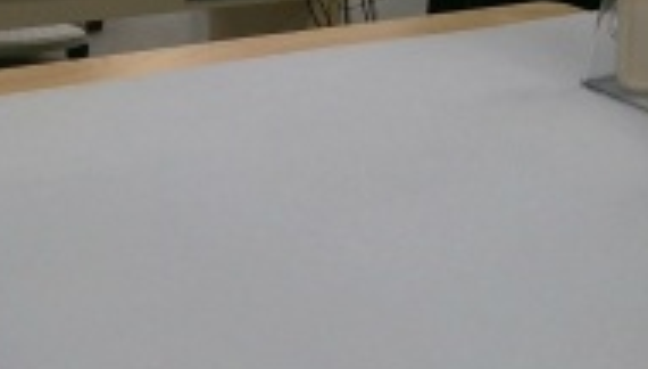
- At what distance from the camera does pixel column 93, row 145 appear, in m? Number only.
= 0.362
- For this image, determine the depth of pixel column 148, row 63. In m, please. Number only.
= 0.526
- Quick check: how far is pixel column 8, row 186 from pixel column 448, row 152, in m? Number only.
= 0.219
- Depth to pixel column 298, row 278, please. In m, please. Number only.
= 0.283
